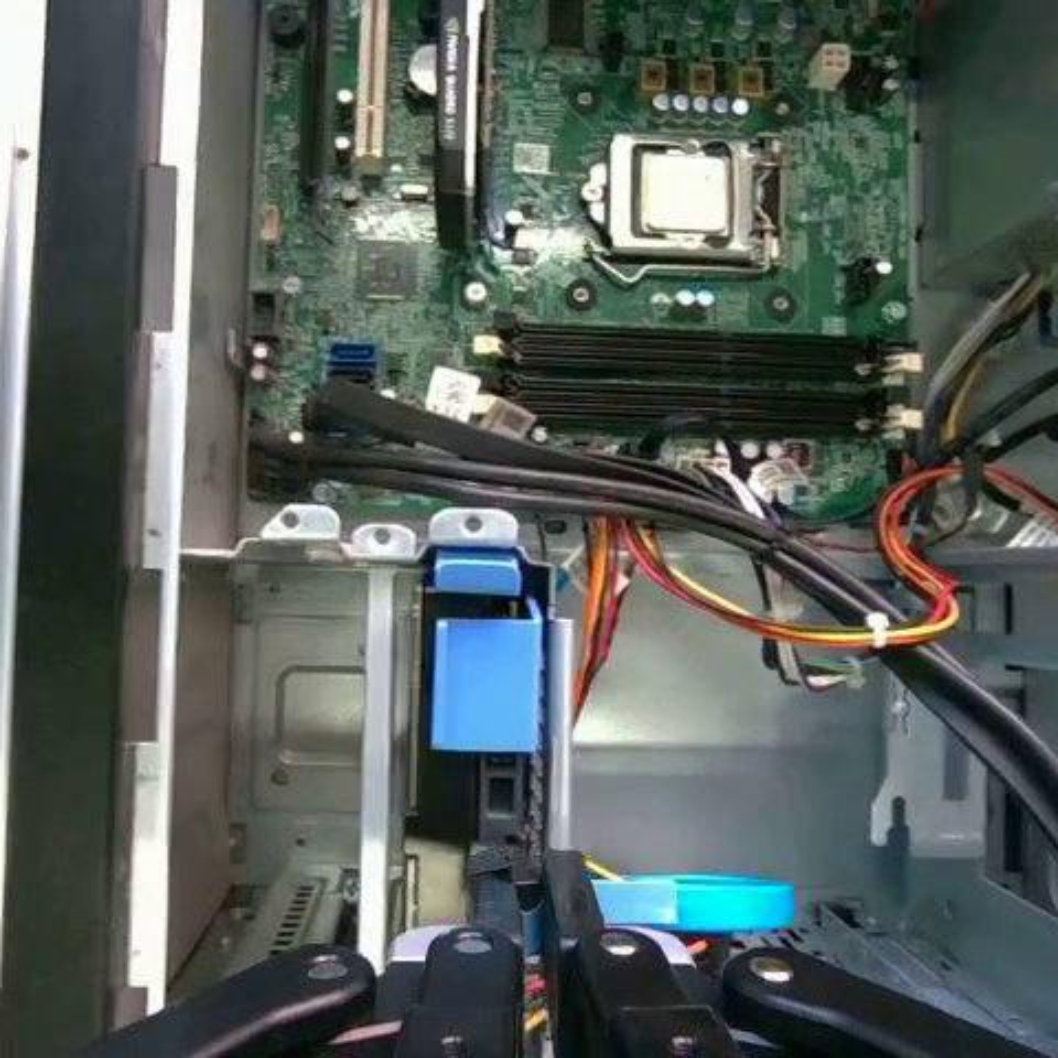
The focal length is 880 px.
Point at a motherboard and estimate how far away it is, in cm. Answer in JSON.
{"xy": [560, 221], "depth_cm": 32.1}
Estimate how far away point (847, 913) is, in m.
0.325
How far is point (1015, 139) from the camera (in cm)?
28.1
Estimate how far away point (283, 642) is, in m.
0.322
